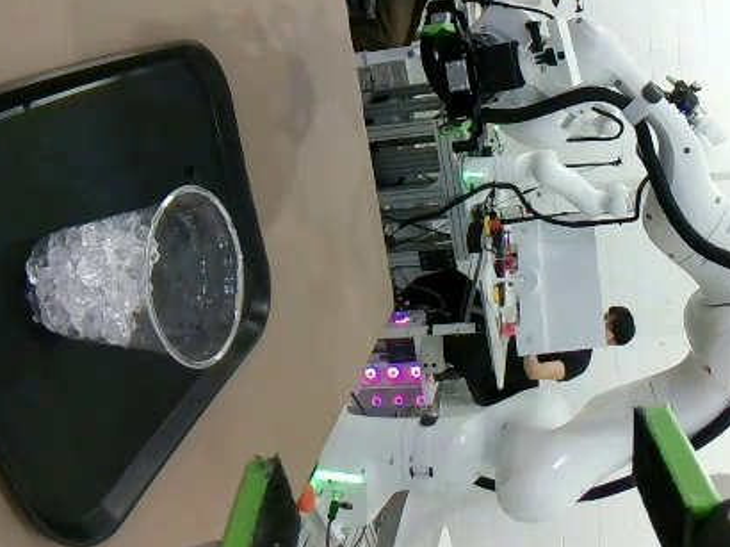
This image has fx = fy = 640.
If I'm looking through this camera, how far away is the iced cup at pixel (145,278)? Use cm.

about 29 cm

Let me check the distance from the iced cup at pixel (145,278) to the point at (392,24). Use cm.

about 225 cm

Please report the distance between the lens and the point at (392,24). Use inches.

about 91 in

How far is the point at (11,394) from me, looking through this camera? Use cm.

about 32 cm

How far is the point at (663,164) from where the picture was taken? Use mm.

about 708 mm

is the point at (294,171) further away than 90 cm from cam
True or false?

false

